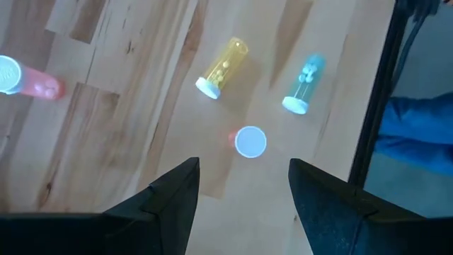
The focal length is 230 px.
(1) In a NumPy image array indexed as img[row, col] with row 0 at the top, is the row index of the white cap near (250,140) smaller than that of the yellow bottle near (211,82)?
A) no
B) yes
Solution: A
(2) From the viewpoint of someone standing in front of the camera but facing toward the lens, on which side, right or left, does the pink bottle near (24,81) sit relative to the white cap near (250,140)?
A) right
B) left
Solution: A
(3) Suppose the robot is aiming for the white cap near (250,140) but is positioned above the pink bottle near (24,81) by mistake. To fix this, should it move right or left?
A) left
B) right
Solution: B
